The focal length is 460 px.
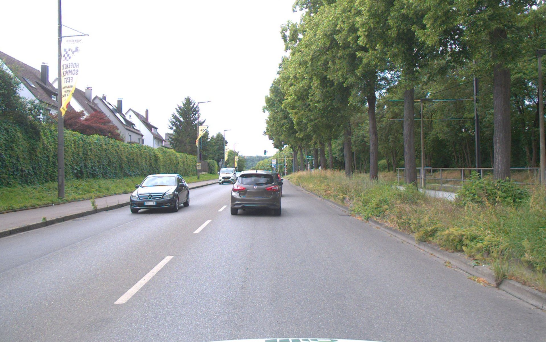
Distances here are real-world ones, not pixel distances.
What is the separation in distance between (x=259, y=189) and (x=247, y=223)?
1.82m

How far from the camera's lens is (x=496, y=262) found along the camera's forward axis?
21.1 feet

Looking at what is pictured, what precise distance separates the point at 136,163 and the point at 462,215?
35.7 meters

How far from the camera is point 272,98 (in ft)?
166

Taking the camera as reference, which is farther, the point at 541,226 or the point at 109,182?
the point at 109,182

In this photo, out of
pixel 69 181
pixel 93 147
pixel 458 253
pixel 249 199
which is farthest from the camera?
pixel 93 147

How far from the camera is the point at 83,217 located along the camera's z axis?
16813 millimetres

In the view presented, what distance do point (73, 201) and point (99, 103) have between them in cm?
5799

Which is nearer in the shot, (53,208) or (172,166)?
(53,208)

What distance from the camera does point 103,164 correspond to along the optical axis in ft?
107

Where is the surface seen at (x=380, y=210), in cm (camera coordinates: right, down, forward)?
(321, 126, 1433)

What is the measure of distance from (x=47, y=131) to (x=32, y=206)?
7.46 m

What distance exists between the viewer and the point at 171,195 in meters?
17.9

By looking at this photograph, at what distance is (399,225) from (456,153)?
45837 mm

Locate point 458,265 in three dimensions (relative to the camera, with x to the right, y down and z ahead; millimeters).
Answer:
(3065, 1569, 7767)

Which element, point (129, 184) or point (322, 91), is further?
point (129, 184)

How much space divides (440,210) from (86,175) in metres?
24.8

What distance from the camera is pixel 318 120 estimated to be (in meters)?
32.3

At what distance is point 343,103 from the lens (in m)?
28.3

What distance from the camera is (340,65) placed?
22147 mm

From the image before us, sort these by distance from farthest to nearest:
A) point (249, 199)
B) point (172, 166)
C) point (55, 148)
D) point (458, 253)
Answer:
point (172, 166) > point (55, 148) > point (249, 199) > point (458, 253)

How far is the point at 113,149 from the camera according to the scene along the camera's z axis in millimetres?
34776

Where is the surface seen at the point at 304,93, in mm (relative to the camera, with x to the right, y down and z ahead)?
(1820, -4836, 31134)
